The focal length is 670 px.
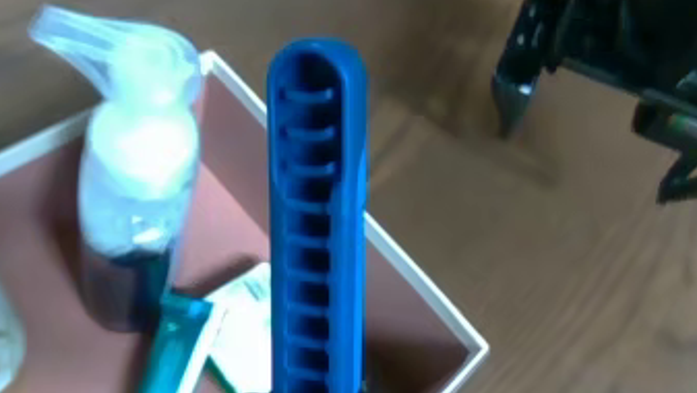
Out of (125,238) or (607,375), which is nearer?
(125,238)

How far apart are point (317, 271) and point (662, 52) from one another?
0.265 metres

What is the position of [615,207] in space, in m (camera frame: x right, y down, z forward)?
(0.180, 0.008, 0.471)

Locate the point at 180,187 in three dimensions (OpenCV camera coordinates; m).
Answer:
(-0.066, -0.004, 0.258)

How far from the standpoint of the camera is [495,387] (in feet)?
1.242

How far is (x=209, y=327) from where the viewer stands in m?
0.312

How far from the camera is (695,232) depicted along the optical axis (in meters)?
0.480

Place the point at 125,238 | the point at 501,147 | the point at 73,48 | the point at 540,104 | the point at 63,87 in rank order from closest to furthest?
1. the point at 73,48
2. the point at 125,238
3. the point at 63,87
4. the point at 501,147
5. the point at 540,104

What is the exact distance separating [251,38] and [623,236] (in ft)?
0.927

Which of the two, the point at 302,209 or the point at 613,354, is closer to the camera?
the point at 302,209

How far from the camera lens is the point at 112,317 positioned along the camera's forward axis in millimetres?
313

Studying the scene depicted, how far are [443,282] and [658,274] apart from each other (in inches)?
6.05

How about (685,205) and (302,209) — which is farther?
(685,205)

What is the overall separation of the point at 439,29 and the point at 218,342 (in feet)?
1.006

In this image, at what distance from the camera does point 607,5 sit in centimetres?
32.8

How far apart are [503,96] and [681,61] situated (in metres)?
0.082

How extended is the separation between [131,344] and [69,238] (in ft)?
0.214

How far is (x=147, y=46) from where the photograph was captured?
0.217 metres

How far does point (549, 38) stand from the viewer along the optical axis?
34.3 cm

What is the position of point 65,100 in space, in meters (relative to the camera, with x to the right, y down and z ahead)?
(-0.171, -0.058, 0.391)

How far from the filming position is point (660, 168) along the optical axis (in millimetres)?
502

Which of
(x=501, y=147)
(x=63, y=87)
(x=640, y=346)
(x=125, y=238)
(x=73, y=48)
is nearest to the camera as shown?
(x=73, y=48)

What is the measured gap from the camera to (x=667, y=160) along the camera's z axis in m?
0.510
